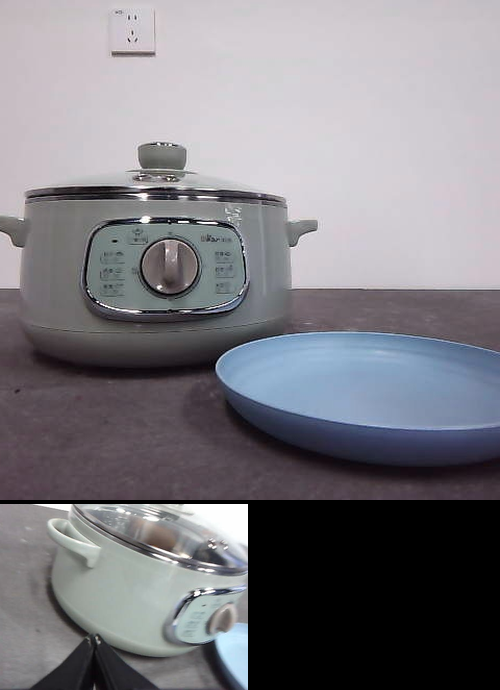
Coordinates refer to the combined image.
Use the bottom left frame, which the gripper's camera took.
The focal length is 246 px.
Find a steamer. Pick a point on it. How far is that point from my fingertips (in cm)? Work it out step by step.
Where the fingertips would meet: pixel (93, 642), depth ~ 13.3 cm
Steamer: pixel (133, 598), depth ~ 24.8 cm
Forward = object depth - fingertip depth = 24.8 - 13.3 = 11.5 cm
Right of the fingertips ~ 4.0 cm
Down from the fingertips ~ -2.1 cm
Straight-line distance = sqrt(forward**2 + right**2 + down**2) = sqrt(11.5**2 + 4.0**2 + (-2.1)**2) = 12.4 cm
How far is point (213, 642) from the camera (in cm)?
37.9
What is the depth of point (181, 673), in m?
0.306
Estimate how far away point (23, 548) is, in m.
0.470
